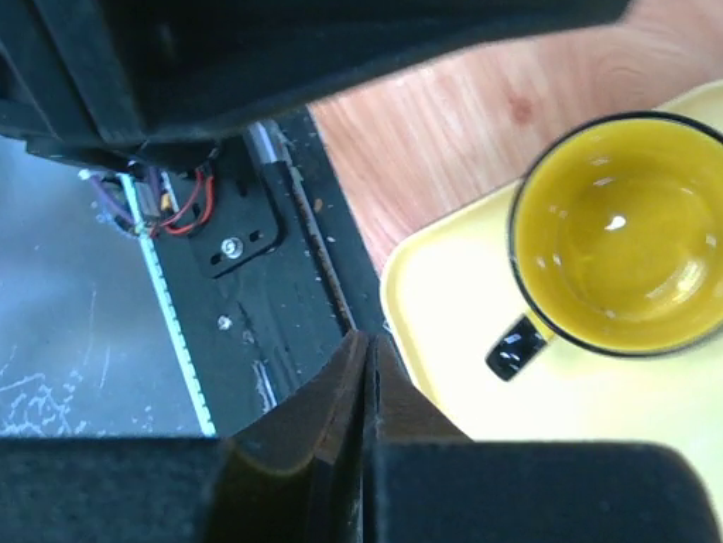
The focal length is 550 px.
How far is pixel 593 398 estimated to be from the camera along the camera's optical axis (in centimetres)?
27.2

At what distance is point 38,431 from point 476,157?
0.408 meters

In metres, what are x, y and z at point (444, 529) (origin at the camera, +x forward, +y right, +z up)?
(0.030, 0.005, -0.014)

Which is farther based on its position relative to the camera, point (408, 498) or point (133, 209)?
point (133, 209)

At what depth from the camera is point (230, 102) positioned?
7.6 cm

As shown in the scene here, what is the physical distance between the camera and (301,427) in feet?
0.273

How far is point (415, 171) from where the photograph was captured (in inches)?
12.56

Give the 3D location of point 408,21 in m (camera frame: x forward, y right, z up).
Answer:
(0.079, 0.007, 0.036)

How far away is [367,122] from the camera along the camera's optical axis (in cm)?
33.3

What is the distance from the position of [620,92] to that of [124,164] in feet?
0.919

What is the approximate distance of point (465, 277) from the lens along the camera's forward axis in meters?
0.302

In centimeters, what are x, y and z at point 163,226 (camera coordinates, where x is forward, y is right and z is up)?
(39.6, -14.0, 3.1)

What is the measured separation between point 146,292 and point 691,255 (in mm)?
350

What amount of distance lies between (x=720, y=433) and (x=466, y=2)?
0.256 m

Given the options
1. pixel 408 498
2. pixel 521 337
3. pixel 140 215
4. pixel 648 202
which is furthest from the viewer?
pixel 140 215

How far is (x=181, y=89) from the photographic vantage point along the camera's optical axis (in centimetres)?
7.6

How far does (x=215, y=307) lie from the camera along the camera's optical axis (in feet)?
1.240

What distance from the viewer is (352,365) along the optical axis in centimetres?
11.5

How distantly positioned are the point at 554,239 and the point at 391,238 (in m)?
0.104

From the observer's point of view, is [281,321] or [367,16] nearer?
[367,16]

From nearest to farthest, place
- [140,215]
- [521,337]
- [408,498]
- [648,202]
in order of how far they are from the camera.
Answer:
1. [408,498]
2. [521,337]
3. [648,202]
4. [140,215]

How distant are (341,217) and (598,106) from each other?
0.547 feet

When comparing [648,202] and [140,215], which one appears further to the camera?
[140,215]
